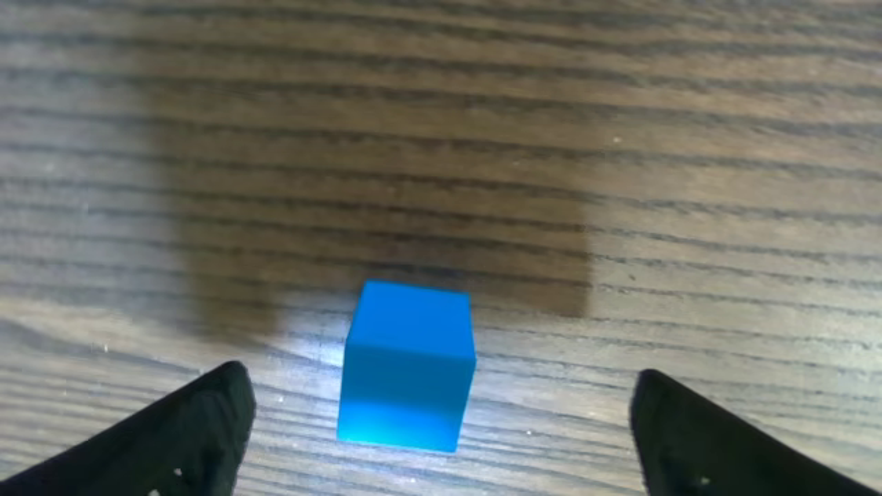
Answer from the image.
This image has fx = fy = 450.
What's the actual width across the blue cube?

Roughly 26 millimetres.

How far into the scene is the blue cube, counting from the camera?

Roughly 90 millimetres.

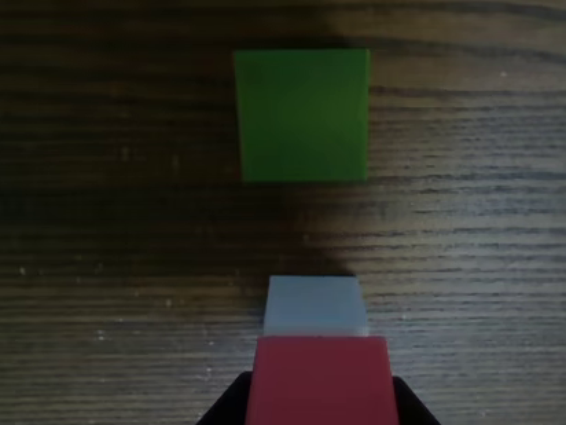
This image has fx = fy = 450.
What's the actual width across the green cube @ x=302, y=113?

Roughly 25 millimetres.

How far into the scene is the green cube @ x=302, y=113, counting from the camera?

Roughly 88 millimetres.

